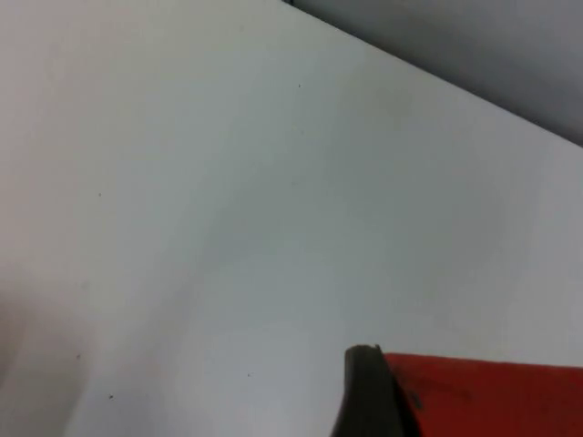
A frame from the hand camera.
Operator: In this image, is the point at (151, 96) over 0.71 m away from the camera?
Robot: no
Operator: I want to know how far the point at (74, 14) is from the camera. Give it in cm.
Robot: about 38.0 cm
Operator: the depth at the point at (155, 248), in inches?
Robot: about 14.0 in
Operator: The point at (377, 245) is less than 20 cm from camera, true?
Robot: no
